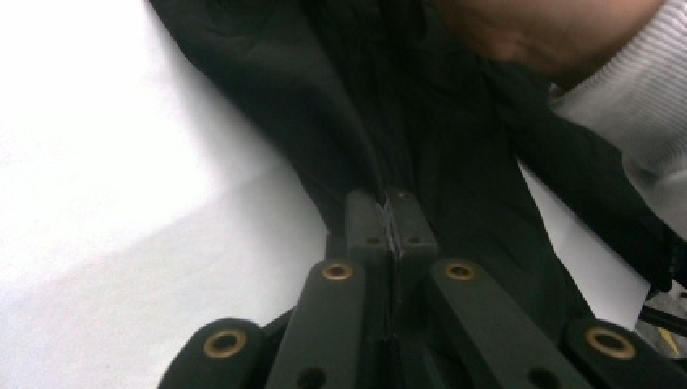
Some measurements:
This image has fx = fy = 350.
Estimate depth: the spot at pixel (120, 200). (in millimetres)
125 millimetres.
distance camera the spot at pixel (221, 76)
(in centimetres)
14.4 centimetres.
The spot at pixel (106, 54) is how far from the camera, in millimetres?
148 millimetres.
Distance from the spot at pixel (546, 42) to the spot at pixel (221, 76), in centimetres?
13.6 centimetres.
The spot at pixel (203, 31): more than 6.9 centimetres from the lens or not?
Yes.
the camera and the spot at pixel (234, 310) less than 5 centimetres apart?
No.
